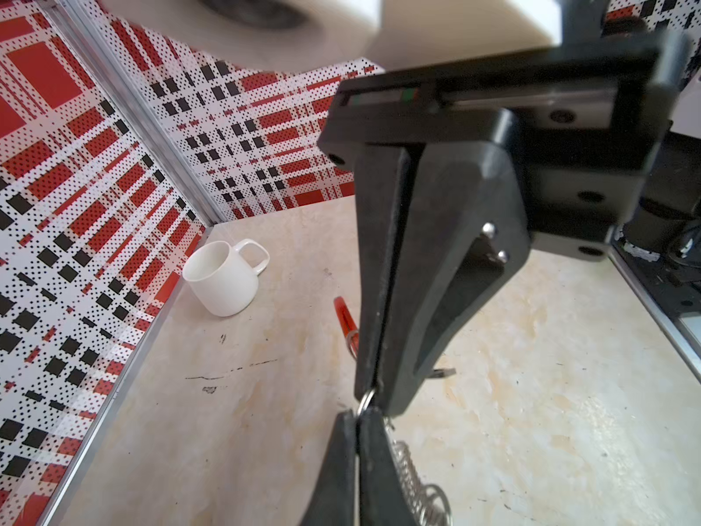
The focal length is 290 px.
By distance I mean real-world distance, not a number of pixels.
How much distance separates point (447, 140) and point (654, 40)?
43 millimetres

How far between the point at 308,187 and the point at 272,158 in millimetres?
97

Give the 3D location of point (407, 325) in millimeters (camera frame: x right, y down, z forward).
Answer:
(17, 17, 88)

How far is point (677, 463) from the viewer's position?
0.802 feet

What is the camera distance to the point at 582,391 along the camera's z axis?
11.65 inches

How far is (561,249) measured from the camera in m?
0.107

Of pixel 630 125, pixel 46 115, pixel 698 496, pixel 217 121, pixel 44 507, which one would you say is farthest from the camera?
pixel 217 121

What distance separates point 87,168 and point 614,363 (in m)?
0.783

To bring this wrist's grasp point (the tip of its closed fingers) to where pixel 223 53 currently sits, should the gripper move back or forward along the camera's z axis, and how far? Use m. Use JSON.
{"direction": "back", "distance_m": 0.042}

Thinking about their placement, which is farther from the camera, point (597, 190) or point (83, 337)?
point (83, 337)

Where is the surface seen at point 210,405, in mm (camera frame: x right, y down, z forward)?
(-187, 179, 402)

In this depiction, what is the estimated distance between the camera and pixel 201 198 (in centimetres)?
71.5

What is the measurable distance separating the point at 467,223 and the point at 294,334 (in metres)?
0.395

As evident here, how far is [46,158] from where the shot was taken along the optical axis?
1.476ft

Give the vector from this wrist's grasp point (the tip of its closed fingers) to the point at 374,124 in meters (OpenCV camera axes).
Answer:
(0.007, -0.093, 0.003)

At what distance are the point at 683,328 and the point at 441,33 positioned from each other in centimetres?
42.4

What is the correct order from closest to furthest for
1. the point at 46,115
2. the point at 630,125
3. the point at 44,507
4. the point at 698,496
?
the point at 630,125, the point at 698,496, the point at 44,507, the point at 46,115

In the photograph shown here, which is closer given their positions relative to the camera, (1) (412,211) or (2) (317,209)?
(1) (412,211)

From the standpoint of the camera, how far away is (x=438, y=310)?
11.1 cm

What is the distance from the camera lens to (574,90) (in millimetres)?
68

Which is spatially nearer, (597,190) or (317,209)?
(597,190)

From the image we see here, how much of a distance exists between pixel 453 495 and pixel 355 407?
0.406 ft

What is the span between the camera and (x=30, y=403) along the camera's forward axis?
1.343ft

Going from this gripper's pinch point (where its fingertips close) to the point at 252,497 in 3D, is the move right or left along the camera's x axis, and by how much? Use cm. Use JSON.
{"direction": "left", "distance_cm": 10.6}

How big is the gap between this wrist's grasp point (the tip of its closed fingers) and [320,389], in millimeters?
300

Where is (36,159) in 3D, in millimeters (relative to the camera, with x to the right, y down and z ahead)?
(-453, -139, 436)

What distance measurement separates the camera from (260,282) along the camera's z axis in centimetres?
53.1
